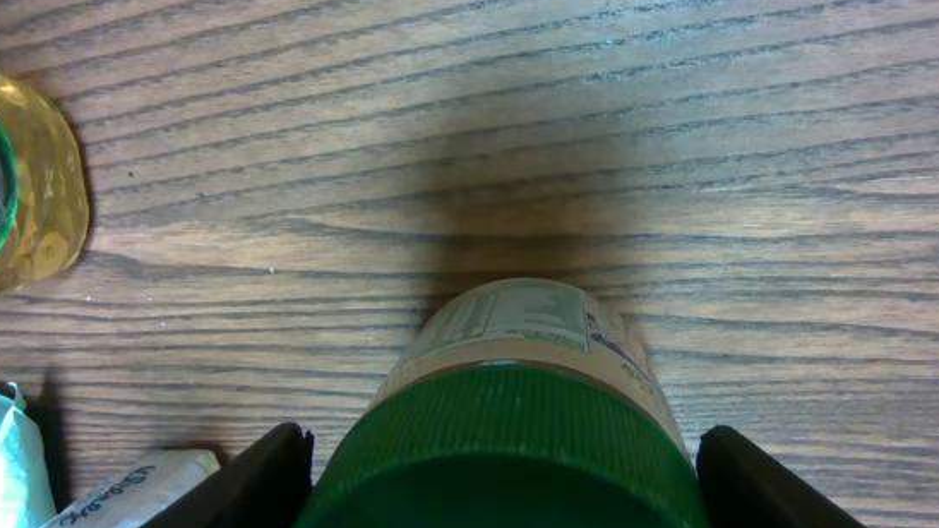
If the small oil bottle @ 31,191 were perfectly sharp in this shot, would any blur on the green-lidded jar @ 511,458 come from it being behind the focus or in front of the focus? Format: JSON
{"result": "in front of the focus"}
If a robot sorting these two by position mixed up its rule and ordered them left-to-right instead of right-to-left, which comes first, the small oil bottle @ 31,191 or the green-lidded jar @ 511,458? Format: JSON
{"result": "the small oil bottle"}
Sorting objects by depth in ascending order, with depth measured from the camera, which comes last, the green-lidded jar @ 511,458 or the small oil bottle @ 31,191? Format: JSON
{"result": "the small oil bottle"}
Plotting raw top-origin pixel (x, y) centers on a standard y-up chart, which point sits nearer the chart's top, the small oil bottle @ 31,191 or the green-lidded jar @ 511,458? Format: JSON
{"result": "the green-lidded jar"}
